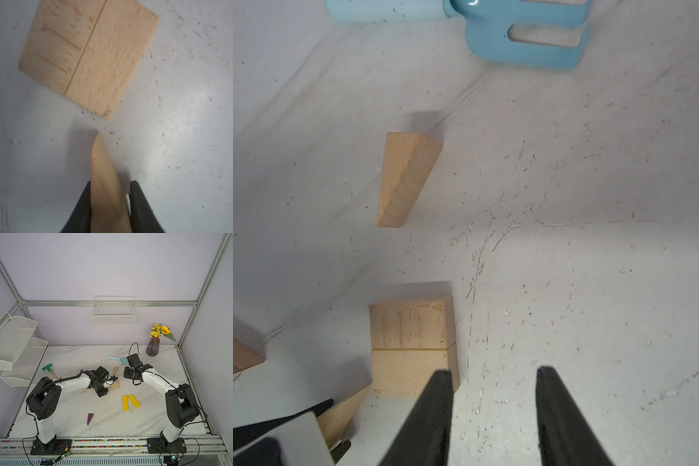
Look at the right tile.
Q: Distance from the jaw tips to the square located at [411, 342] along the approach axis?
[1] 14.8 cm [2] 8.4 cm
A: [2]
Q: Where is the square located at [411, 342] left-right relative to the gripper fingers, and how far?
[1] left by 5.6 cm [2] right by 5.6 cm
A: [1]
